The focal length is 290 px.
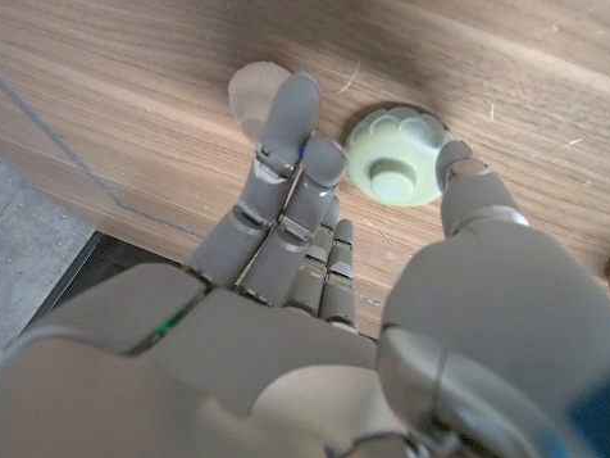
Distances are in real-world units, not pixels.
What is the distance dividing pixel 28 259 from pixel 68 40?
23.54 inches

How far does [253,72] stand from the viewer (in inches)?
6.04

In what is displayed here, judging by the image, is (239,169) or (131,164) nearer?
(239,169)

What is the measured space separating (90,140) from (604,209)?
42.6 cm

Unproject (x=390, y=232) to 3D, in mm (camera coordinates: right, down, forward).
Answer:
(76, 4, 248)

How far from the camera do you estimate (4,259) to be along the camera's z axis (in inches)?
22.39

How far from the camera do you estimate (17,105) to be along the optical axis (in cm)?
30.9

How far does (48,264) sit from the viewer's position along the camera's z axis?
2.148 ft

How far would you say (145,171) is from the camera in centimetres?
32.7

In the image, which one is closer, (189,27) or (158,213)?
(189,27)

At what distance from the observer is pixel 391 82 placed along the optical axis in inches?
5.44

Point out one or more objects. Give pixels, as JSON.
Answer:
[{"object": "green ring", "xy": [396, 158]}]

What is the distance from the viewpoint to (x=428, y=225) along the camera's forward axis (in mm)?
218

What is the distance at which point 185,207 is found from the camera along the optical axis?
37.6 cm

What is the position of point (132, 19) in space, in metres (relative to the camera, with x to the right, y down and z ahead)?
(-0.094, -0.105, 0.168)

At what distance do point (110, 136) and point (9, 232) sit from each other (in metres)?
0.454

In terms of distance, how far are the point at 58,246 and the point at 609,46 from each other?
0.864m

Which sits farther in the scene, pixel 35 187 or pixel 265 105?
pixel 35 187
